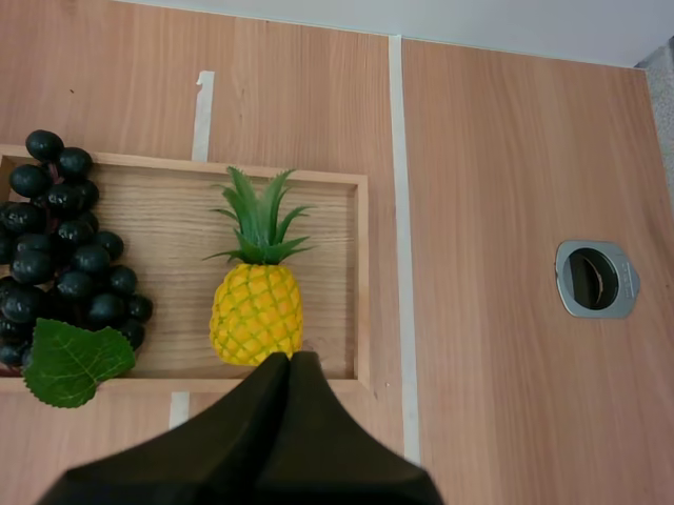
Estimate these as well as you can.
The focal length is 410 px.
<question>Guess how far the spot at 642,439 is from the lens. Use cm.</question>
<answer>Around 33.6 centimetres.</answer>
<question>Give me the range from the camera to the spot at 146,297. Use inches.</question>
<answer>About 11.3 inches.</answer>
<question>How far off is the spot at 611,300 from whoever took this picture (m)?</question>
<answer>It's 0.359 metres away.</answer>
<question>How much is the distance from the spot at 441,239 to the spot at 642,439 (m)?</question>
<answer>Around 0.235 metres.</answer>
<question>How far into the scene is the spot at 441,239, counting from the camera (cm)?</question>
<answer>That's 34.6 centimetres.</answer>
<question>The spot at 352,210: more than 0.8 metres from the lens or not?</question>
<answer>no</answer>
